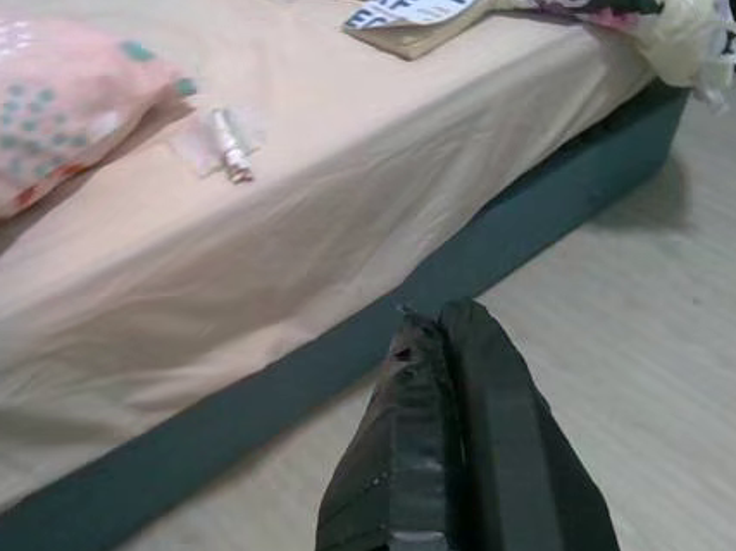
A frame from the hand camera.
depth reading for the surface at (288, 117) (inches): 34.6
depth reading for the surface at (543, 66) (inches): 39.5
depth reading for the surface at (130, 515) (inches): 37.2
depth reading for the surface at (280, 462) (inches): 40.1
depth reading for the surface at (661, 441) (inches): 39.4
